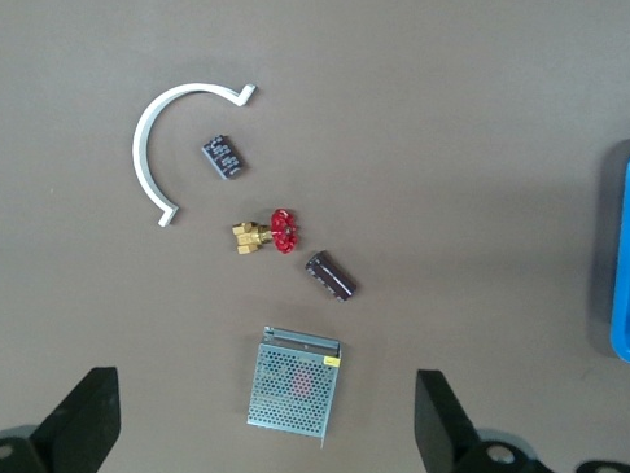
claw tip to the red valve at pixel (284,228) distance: 16.2 inches
